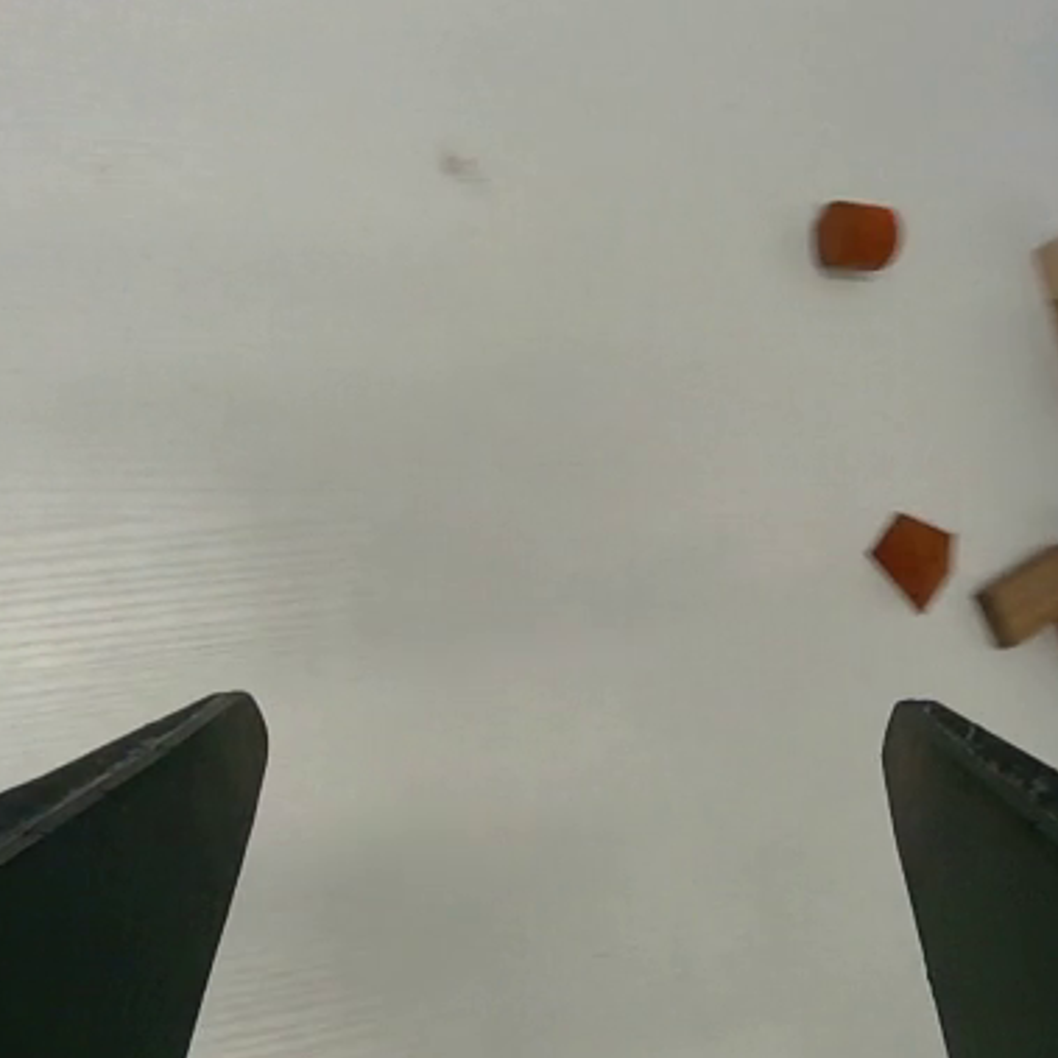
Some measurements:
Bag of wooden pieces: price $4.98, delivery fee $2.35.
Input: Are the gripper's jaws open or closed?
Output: Open
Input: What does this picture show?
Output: Two dark gripper fingers are spread over a pale surface, with a few reddish-brown and tan pieces toward the right side.
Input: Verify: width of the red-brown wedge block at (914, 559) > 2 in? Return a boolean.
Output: false
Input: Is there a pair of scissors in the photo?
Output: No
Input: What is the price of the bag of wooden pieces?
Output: $4.98
